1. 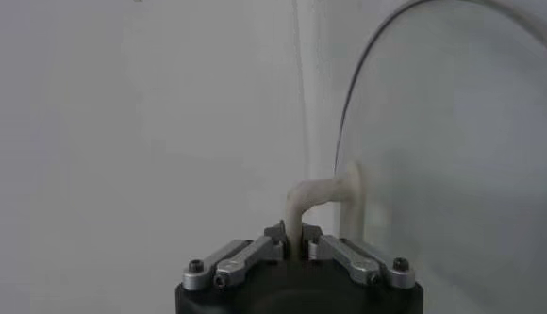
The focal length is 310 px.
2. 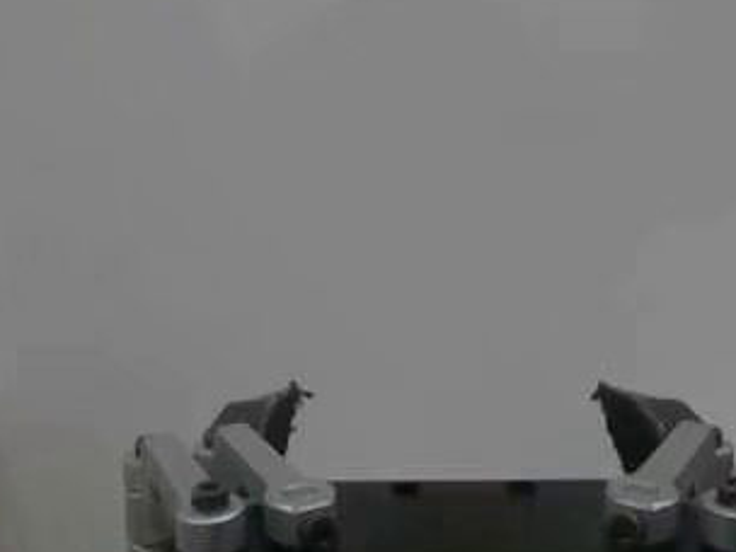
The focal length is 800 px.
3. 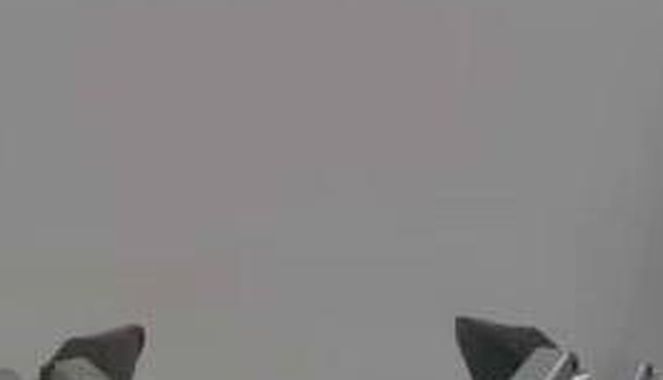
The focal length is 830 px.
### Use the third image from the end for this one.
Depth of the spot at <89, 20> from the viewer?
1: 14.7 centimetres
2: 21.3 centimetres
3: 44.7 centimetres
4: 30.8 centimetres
3

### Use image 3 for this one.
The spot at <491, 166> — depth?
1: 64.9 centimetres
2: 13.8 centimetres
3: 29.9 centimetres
1

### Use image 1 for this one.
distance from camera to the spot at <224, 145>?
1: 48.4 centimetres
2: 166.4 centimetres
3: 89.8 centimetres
1

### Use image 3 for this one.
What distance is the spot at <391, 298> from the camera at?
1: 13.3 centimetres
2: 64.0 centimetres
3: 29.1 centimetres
2

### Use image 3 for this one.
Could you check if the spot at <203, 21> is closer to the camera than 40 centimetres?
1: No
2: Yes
1

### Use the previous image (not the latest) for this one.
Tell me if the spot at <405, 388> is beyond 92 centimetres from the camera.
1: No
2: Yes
1

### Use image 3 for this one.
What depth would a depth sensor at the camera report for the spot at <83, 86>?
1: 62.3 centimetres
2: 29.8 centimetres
1

